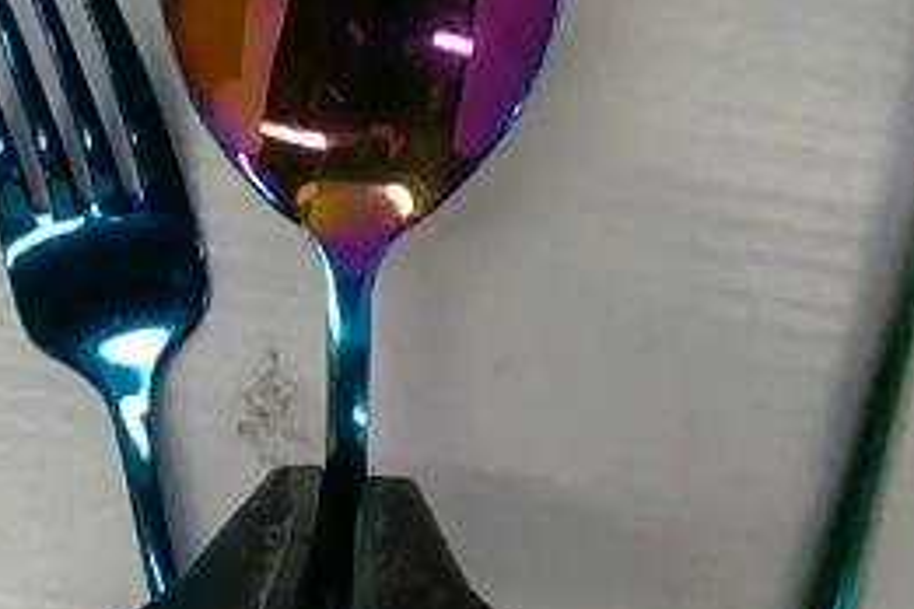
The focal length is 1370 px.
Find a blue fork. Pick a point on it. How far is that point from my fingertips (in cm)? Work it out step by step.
Where the fingertips would meet: at (344, 503), depth ~ 14.9 cm
Blue fork: at (103, 253), depth ~ 16.2 cm
Ahead = object depth - fingertip depth = 16.2 - 14.9 = 1.3 cm
Right of the fingertips ~ -2.9 cm
Down from the fingertips ~ -2.8 cm
Straight-line distance = sqrt(ahead**2 + right**2 + down**2) = sqrt(1.3**2 + (-2.9)**2 + (-2.8)**2) = 4.2 cm
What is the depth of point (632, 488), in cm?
16.9
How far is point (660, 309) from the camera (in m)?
0.165
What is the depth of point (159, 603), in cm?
10.4
